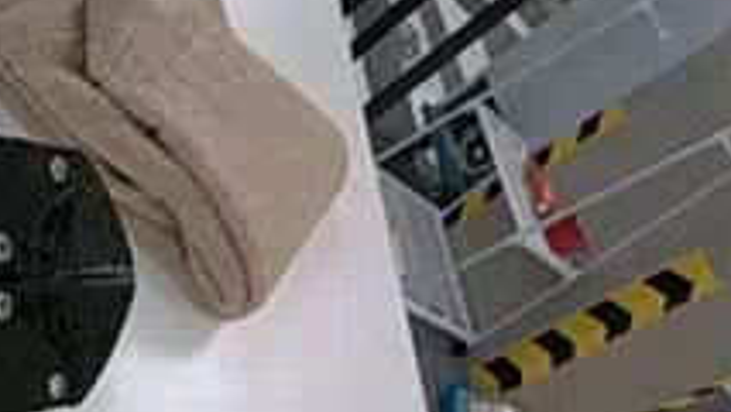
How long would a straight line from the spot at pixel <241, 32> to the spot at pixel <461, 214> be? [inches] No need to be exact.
85 inches.
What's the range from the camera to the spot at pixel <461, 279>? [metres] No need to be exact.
2.50 metres.
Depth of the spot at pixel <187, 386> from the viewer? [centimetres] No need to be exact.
32 centimetres.
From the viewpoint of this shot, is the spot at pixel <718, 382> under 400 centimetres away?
Yes.
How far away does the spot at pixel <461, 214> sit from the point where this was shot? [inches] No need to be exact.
104 inches.
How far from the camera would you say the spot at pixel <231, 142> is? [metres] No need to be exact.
0.37 metres.
